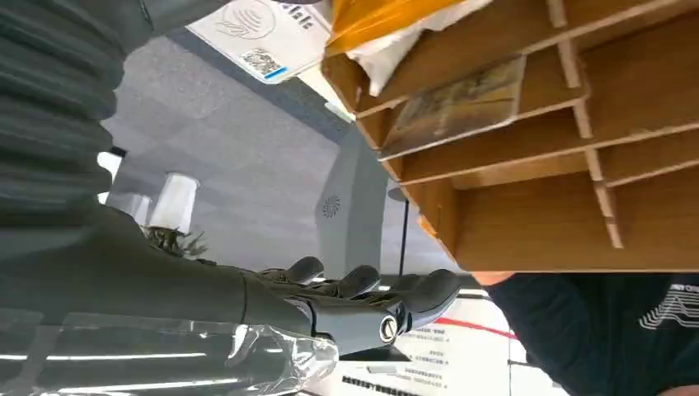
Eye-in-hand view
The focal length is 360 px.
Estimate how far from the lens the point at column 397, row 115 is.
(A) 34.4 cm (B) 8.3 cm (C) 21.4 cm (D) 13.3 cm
C
